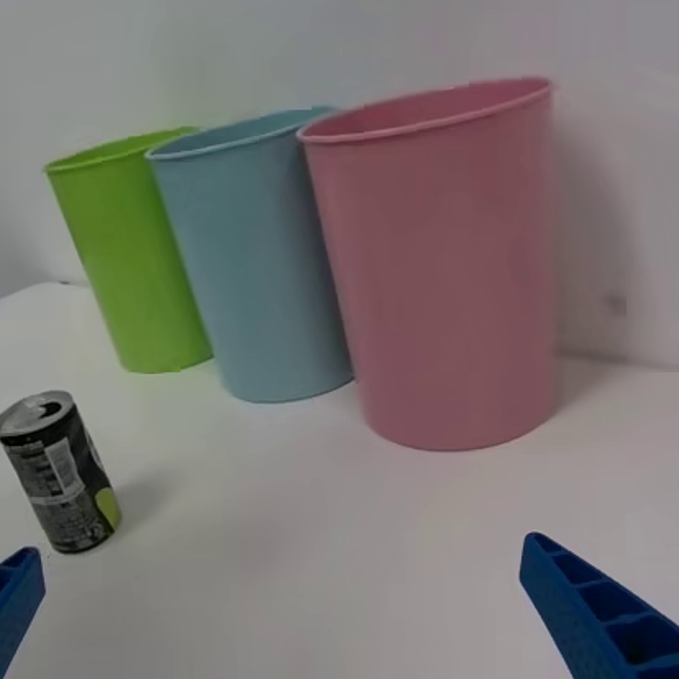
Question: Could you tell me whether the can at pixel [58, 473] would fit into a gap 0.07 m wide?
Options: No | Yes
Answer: Yes

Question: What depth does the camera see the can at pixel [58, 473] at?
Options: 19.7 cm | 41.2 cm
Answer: 41.2 cm

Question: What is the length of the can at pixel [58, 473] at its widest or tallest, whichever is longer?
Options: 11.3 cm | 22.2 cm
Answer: 11.3 cm

